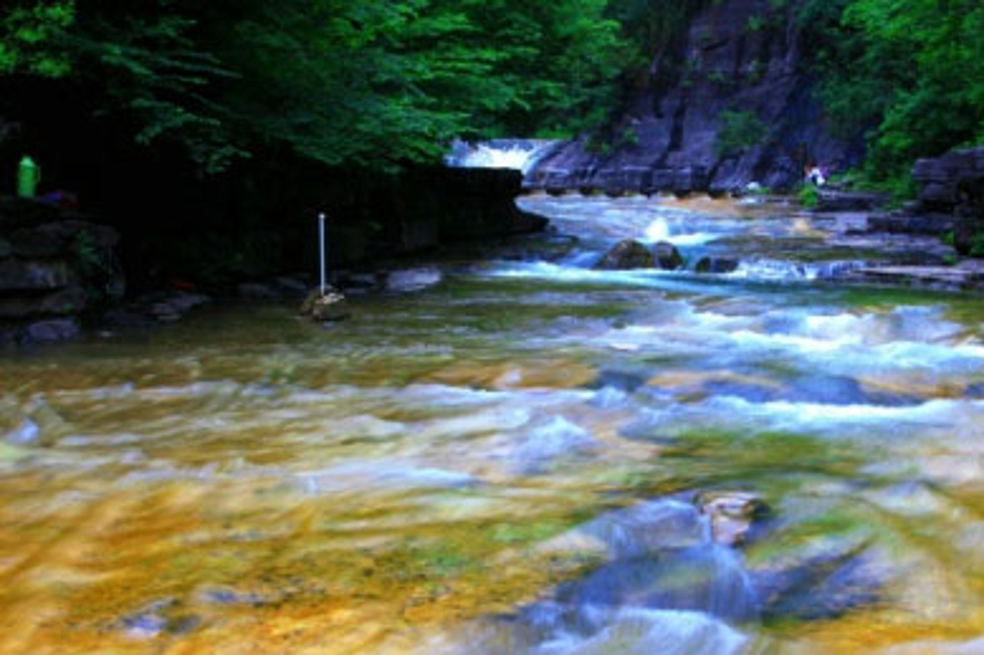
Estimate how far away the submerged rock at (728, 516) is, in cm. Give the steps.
Edges: (697, 508), (770, 508)
Real size ≈ 34.6 cm
Size in the image = 770 - 697 = 73 px
Focal length ≈ 1040 px
Depth = focal length × real size / size in the image = 1040 × 34.6 / 73 = 492.9 cm
